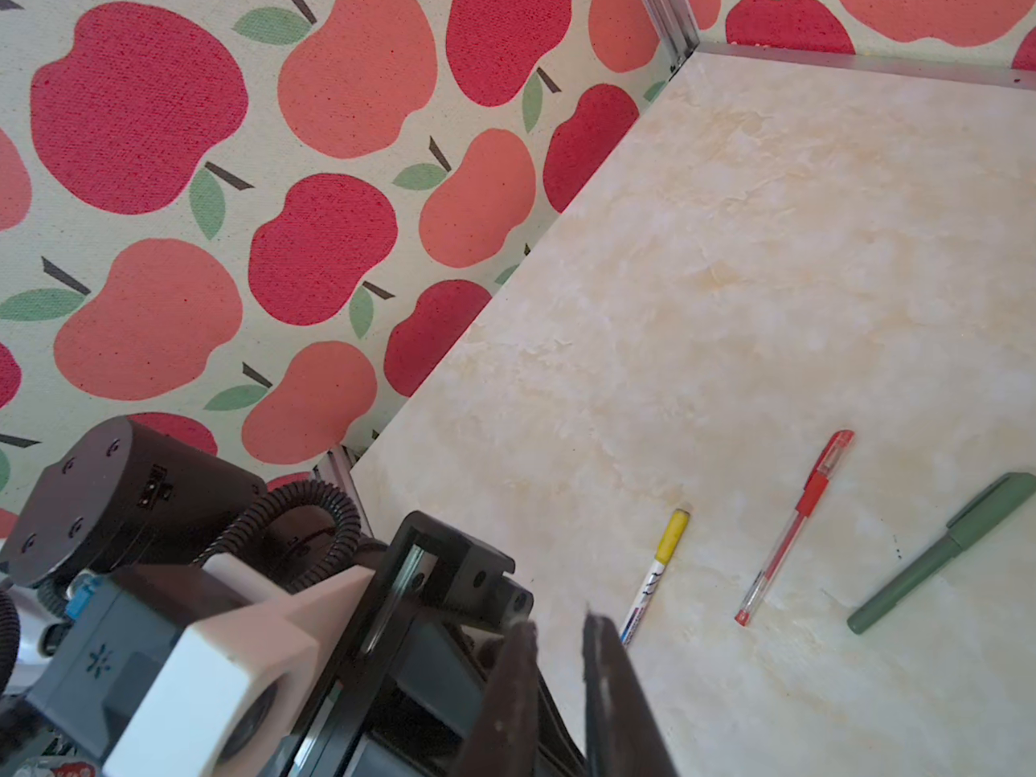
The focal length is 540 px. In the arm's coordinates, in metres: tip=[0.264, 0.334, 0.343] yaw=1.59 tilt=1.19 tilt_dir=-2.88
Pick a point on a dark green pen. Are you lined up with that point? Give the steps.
Dark green pen: at (1013, 488)
Going straight down, the gripper lands at: (850, 755)
Gap right in the image: about 0.130 m
Gap up in the image: about 0.121 m
Image right, in the arm's axes = (cos(yaw), sin(yaw)) = (cos(1.59), sin(1.59)) = (-0.019, 1.000)
Image up, in the arm's axes = (-sin(yaw), cos(yaw)) = (-1.000, -0.019)
Move = gap right * image right + gap up * image up = 0.130 * (-0.019, 1.000) + 0.121 * (-1.000, -0.019) = (-0.123, 0.128) m
New position = tip + move = (0.264, 0.334) + (-0.123, 0.128) = (0.141, 0.462) m
Length of the move = sqrt((-0.123)^2 + 0.128^2) = 0.178 m
Lined up (within 0.02 m)? 0.178 >= 0.02, so no
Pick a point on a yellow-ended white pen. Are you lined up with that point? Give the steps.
Yellow-ended white pen: at (681, 514)
Going straight down, the gripper lands at: (850, 755)
Gap right in the image: about -0.078 m
Gap up in the image: about 0.148 m
Image right, in the arm's axes = (cos(yaw), sin(yaw)) = (cos(1.59), sin(1.59)) = (-0.019, 1.000)
Image up, in the arm's axes = (-sin(yaw), cos(yaw)) = (-1.000, -0.019)
Move = gap right * image right + gap up * image up = -0.078 * (-0.019, 1.000) + 0.148 * (-1.000, -0.019) = (-0.147, -0.081) m
New position = tip + move = (0.264, 0.334) + (-0.147, -0.081) = (0.117, 0.253) m
Length of the move = sqrt((-0.147)^2 + (-0.081)^2) = 0.168 m
Lined up (within 0.02 m)? 0.168 >= 0.02, so no
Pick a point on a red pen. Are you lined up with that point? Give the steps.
Red pen: at (841, 437)
Going straight down, the gripper lands at: (850, 755)
Gap right in the image: about 0.050 m
Gap up in the image: about 0.176 m
Image right, in the arm's axes = (cos(yaw), sin(yaw)) = (cos(1.59), sin(1.59)) = (-0.019, 1.000)
Image up, in the arm's axes = (-sin(yaw), cos(yaw)) = (-1.000, -0.019)
Move = gap right * image right + gap up * image up = 0.050 * (-0.019, 1.000) + 0.176 * (-1.000, -0.019) = (-0.177, 0.047) m
New position = tip + move = (0.264, 0.334) + (-0.177, 0.047) = (0.087, 0.381) m
Length of the move = sqrt((-0.177)^2 + 0.047^2) = 0.183 m
Lined up (within 0.02 m)? 0.183 >= 0.02, so no
